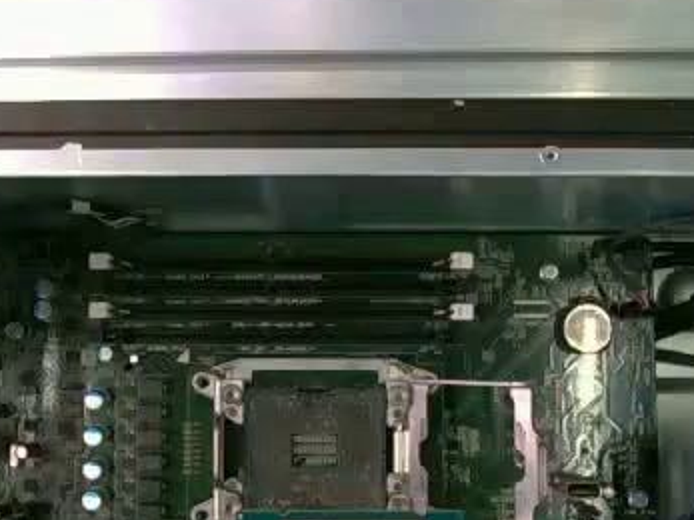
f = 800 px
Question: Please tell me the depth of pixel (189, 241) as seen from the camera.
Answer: In this image, the depth of pixel (189, 241) is roughly 33.6 centimetres.

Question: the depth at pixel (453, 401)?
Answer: Judging by eye, pixel (453, 401) is 33.3 centimetres from the camera.

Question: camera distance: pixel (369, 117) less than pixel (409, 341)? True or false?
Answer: True

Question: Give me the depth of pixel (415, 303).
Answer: The distance from the camera to pixel (415, 303) is 33.4 centimetres.

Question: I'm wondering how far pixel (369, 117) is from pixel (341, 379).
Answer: The Euclidean distance from pixel (341, 379) to pixel (369, 117) measures 16.3 centimetres.

